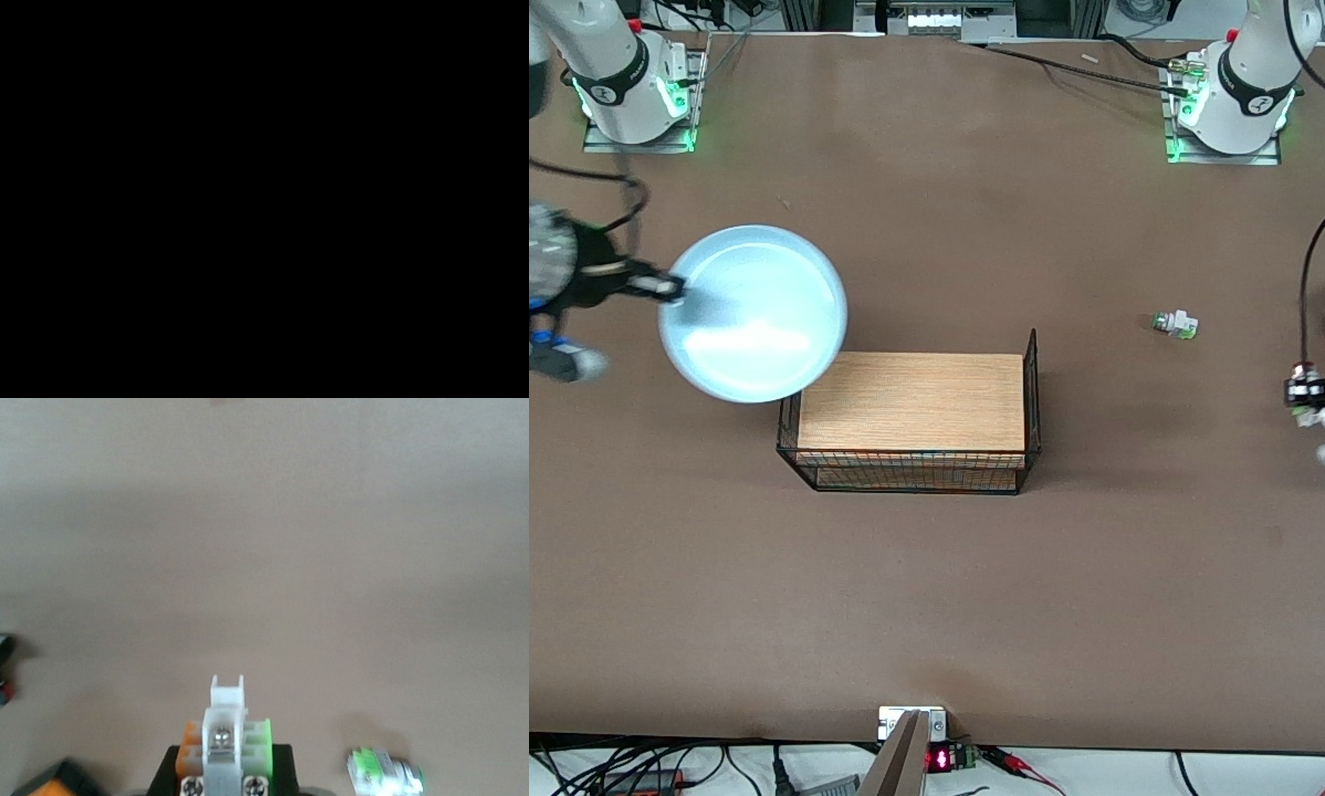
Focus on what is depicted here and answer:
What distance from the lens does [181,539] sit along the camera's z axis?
0.327m

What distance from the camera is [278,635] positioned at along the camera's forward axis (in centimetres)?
35.6

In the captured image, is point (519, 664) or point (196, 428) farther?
point (519, 664)

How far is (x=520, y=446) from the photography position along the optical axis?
31.1cm

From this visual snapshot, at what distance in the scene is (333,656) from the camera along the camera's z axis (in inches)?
14.32

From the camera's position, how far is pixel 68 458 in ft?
1.002

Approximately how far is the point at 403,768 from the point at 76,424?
15.03 inches

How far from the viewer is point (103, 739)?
1.271 ft

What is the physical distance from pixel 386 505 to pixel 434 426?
0.203 feet

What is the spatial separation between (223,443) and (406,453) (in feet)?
0.425

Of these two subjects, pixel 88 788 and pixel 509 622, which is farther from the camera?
pixel 88 788

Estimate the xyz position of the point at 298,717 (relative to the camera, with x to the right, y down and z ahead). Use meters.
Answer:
(0.031, 0.107, 0.384)

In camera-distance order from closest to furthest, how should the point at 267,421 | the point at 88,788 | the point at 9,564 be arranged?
1. the point at 267,421
2. the point at 9,564
3. the point at 88,788

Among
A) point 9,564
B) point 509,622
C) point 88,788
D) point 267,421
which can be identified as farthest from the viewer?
point 88,788

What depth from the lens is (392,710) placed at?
1.258 feet

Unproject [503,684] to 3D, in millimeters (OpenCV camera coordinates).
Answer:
(209, 76, 377)

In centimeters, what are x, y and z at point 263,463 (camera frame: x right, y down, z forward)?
(-0.1, -9.5, 31.0)

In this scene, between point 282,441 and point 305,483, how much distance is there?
0.033 m

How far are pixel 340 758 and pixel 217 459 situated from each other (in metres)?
0.283

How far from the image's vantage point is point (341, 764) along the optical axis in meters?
0.402

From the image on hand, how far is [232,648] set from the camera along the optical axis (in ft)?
1.177

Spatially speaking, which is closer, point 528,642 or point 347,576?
point 347,576

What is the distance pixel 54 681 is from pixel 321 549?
0.250 meters
